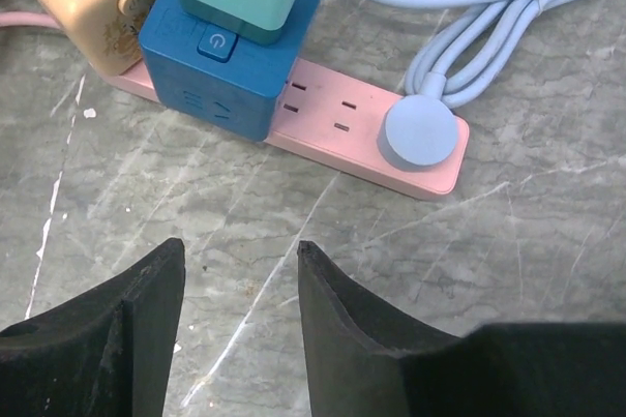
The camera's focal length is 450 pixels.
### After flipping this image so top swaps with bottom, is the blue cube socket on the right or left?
Left.

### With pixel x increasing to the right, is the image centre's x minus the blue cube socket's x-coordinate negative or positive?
Positive.

